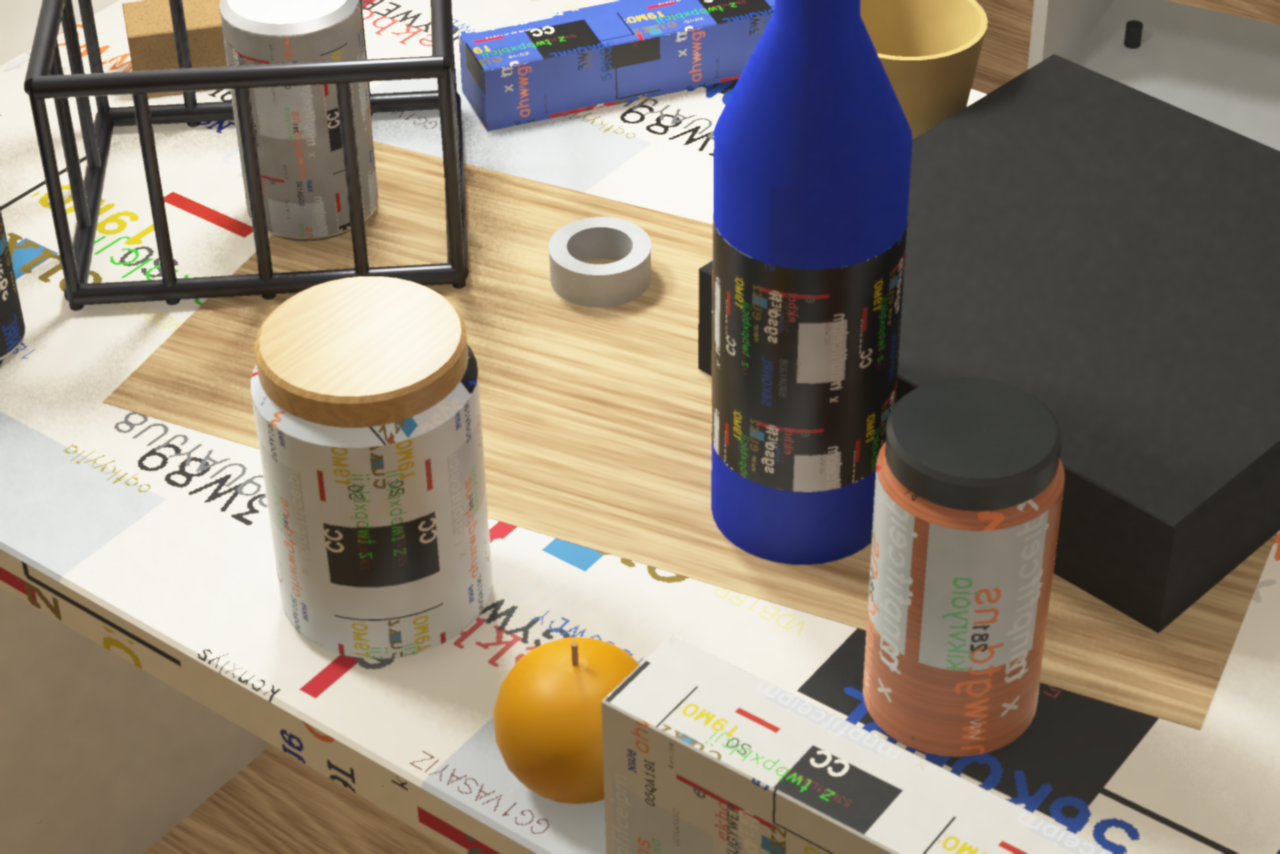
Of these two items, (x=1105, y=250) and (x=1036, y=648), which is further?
(x=1105, y=250)

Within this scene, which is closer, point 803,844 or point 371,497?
point 803,844

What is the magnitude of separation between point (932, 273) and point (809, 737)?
32.1cm

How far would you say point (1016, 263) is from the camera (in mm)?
1094

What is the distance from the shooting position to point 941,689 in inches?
35.84

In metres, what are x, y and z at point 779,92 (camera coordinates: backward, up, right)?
(-0.904, 0.123, 0.051)

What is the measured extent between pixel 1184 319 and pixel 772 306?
21.5 cm

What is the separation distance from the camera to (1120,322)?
3.473ft

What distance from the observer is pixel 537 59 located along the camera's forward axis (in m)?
1.28

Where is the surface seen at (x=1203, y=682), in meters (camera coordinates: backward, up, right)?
(-0.968, -0.101, 0.222)

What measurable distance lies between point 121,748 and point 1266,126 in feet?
3.67

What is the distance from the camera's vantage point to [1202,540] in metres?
0.98

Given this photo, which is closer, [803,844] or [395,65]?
[803,844]

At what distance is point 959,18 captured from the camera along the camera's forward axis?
4.054 ft

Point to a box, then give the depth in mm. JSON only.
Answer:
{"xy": [605, 56], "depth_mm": 1294}

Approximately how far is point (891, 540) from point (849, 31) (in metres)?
0.19

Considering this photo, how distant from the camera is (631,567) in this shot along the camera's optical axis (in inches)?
40.41

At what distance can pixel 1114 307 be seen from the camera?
1067 mm
